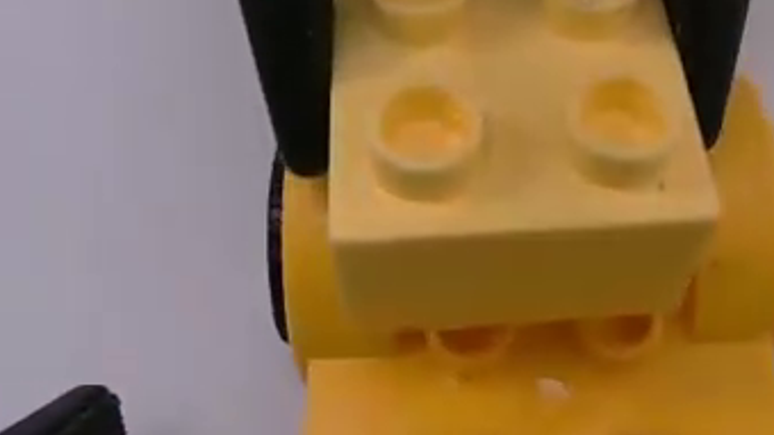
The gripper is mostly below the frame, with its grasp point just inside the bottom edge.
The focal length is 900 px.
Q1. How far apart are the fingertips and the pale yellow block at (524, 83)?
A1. About 3.9 cm

